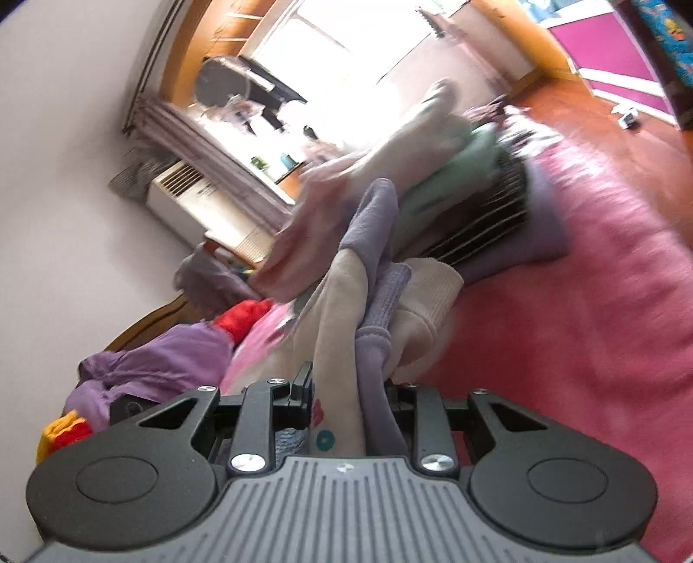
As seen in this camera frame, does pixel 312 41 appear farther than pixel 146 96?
Yes

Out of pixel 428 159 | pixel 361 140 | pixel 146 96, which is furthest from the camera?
pixel 361 140

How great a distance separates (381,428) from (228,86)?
3.00m

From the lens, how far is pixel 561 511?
37 millimetres

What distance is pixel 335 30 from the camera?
245.8cm

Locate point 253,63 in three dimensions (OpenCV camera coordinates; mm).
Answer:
(-927, -2327, 2553)

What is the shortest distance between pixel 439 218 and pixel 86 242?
2415 mm

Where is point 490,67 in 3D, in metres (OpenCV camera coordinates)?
(1.365, -2.119, 2.236)

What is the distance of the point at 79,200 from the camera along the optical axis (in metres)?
1.75

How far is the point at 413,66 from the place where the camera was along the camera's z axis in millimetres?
2504

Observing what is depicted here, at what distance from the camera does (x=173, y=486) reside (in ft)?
0.15

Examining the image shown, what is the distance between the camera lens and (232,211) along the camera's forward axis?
7.601 feet

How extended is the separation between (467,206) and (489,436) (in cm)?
23.1

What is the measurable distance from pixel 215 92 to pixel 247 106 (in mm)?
421

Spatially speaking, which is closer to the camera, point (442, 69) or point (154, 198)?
point (154, 198)

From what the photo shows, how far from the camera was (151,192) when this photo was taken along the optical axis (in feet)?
6.61

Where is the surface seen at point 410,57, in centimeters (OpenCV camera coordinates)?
(63.4, -227.1, 244.9)

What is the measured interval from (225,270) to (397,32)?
9.082 feet

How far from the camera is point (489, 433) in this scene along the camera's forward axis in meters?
0.06

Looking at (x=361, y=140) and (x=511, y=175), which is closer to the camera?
(x=511, y=175)

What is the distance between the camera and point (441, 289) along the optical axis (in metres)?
0.13

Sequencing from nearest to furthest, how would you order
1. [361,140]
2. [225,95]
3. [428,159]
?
[428,159], [225,95], [361,140]

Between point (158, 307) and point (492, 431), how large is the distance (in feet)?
7.48
